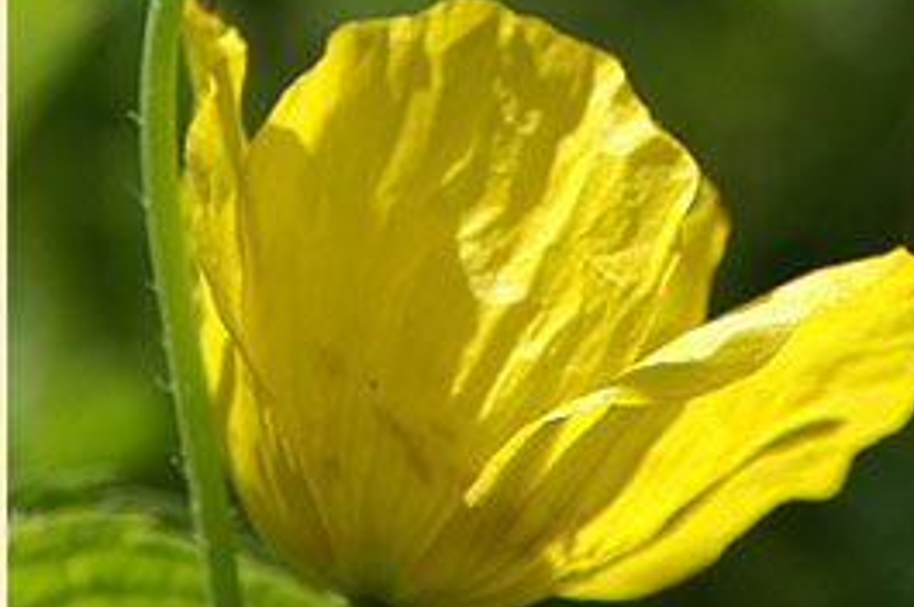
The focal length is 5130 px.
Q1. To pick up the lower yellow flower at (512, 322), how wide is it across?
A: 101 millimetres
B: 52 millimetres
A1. B

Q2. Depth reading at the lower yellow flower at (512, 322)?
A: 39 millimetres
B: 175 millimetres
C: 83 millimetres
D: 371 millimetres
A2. D

